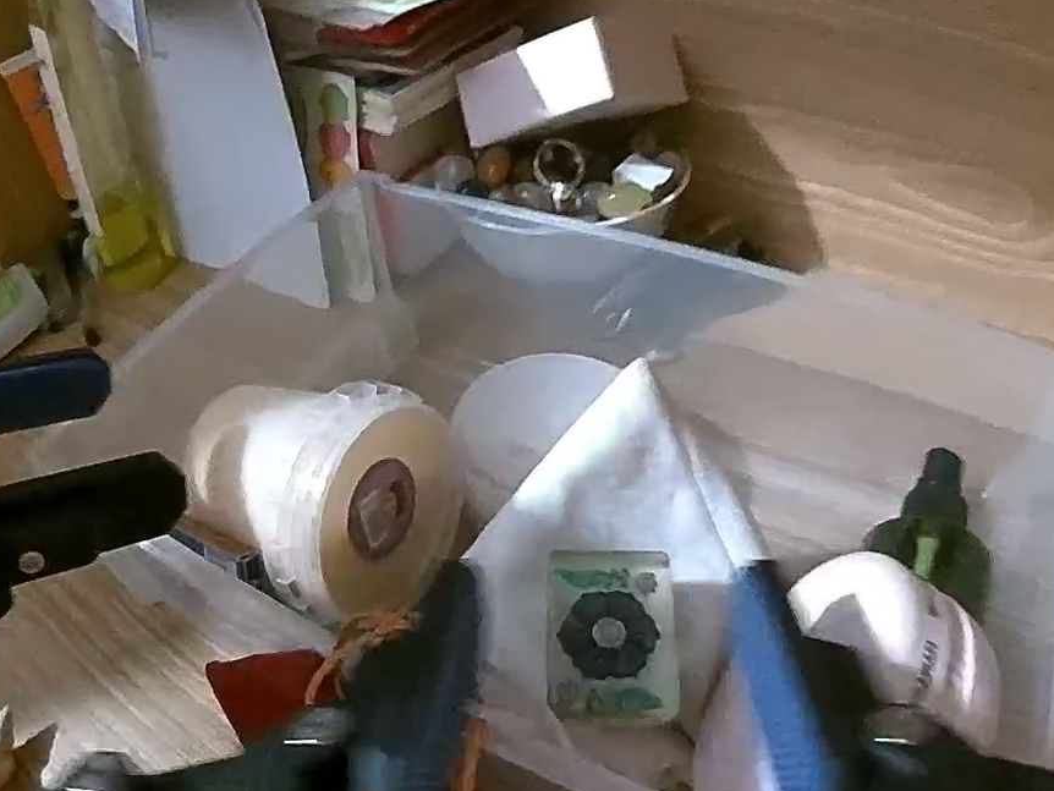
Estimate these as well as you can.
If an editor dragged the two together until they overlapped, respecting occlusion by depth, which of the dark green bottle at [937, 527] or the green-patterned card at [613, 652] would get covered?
the dark green bottle

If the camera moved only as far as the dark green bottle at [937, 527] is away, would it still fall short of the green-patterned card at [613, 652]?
no

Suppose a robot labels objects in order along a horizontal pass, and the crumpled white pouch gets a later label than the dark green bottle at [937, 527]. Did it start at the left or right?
right

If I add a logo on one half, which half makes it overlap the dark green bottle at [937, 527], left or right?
right

